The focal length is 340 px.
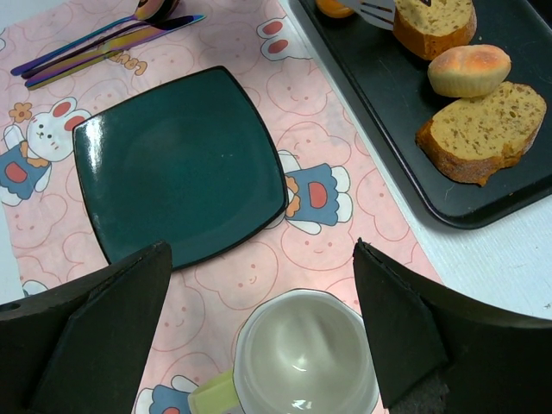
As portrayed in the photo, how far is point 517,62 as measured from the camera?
34.3cm

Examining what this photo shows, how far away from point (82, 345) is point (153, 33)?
0.398m

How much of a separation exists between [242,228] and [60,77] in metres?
0.284

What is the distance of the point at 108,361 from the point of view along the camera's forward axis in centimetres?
9.3

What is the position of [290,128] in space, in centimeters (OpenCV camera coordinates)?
(1.4, -8.5, 34.3)

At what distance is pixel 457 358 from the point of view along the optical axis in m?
0.066

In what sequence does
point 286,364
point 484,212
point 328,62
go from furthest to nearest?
point 328,62, point 484,212, point 286,364

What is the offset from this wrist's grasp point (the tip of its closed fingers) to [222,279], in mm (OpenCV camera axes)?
(-43, 46, 161)

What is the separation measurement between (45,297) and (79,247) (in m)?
0.282

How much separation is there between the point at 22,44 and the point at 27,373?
479 mm

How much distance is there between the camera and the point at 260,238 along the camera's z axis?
318mm

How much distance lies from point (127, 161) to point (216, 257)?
0.429 feet

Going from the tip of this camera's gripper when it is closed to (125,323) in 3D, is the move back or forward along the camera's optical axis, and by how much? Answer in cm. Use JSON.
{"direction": "back", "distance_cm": 4.6}

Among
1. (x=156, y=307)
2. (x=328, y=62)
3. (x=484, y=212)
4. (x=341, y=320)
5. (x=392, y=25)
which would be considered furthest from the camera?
(x=328, y=62)

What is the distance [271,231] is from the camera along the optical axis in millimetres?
319

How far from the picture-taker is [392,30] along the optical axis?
361 millimetres

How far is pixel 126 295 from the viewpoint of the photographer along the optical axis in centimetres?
10.4

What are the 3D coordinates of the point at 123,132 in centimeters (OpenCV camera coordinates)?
(-15.3, -8.0, 33.6)

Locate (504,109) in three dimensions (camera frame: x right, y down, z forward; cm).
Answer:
(21.1, -9.4, 30.8)

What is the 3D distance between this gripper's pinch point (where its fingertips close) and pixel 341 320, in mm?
87

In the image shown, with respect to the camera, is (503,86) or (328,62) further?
(328,62)

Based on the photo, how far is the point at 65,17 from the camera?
15.86 inches

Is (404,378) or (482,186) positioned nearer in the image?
(404,378)

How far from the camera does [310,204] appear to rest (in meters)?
0.323

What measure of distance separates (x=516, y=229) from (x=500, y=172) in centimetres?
5.6

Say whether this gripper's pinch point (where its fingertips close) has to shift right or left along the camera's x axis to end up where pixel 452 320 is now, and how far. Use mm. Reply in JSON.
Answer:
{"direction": "right", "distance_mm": 42}

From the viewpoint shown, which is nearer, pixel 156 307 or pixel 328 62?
pixel 156 307
